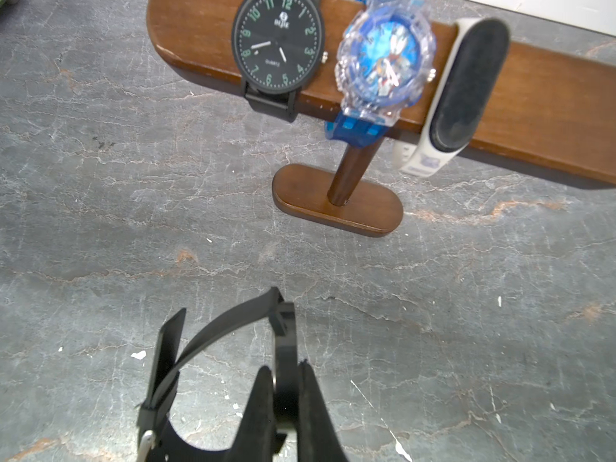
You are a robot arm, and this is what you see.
What's the camera depth reading for point column 285, row 297 (centimetres)? Round it. Answer: 23 centimetres
Taking point column 400, row 126 as the reference, how far behind it is point column 92, row 90 in depth (centimetres)? Round it. Answer: 15 centimetres
How far does the camera sit from point column 439, row 435 (centimetres)? Round it. Answer: 22 centimetres
How far is point column 372, row 275 to point column 119, row 320 (centimetres)? Round it. Answer: 23 centimetres
